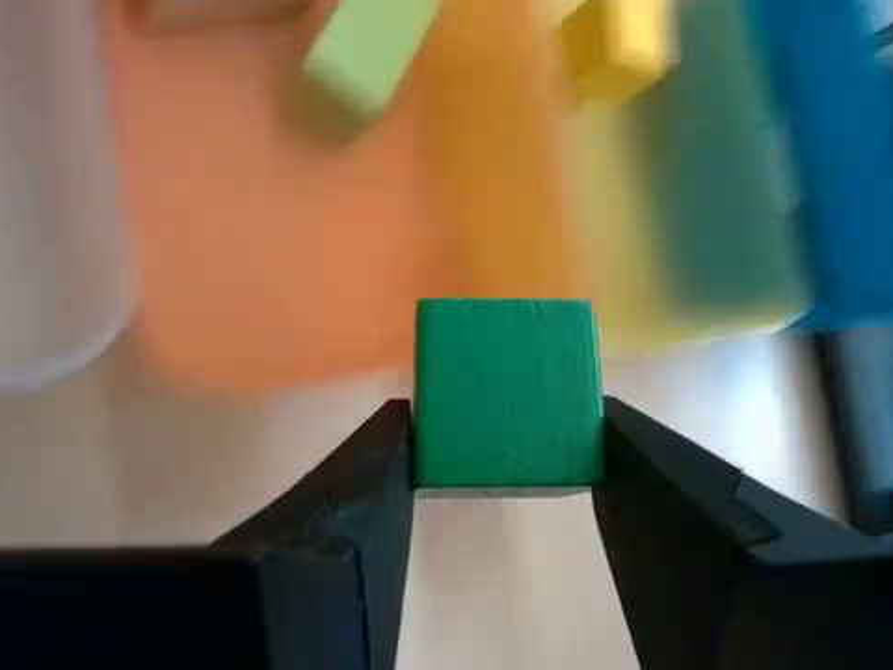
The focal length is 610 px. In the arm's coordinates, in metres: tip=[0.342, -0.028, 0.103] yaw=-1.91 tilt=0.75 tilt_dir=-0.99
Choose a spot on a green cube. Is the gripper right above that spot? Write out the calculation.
Green cube: at (506, 361)
Spot straight below the gripper: (499, 438)
Offset right in the picture ≈ -0.008 m
Offset up in the picture ≈ 0.012 m
Picture right, in the arm's axes = (cos(yaw), sin(yaw)) = (cos(-1.91), sin(-1.91)) = (-0.333, -0.943)
Picture up, in the arm's axes = (-sin(yaw), cos(yaw)) = (0.943, -0.333)
Move = offset right · picture right + offset up · picture up = -0.008 · (-0.333, -0.943) + 0.012 · (0.943, -0.333) = (0.014, 0.004) m
Goal = tip + move = (0.342, -0.028) + (0.014, 0.004) = (0.356, -0.024) m
Distance to move = √(0.014² + 0.004²) = 0.015 m
Lined up (within 0.02 m)? 0.015 < 0.02, so yes
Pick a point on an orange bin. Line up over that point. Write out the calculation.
Orange bin: at (300, 231)
Spot straight below the gripper: (499, 438)
Offset right in the picture ≈ -0.010 m
Offset up in the picture ≈ 0.076 m
Picture right, in the arm's axes = (cos(yaw), sin(yaw)) = (cos(-1.91), sin(-1.91)) = (-0.333, -0.943)
Picture up, in the arm's axes = (-sin(yaw), cos(yaw)) = (0.943, -0.333)
Move = offset right · picture right + offset up · picture up = -0.010 · (-0.333, -0.943) + 0.076 · (0.943, -0.333) = (0.075, -0.016) m
Goal = tip + move = (0.342, -0.028) + (0.075, -0.016) = (0.417, -0.044) m
Distance to move = √(0.075² + (-0.016)²) = 0.077 m
Lined up before moving (within 0.02 m)? 0.077 ≥ 0.02, so no
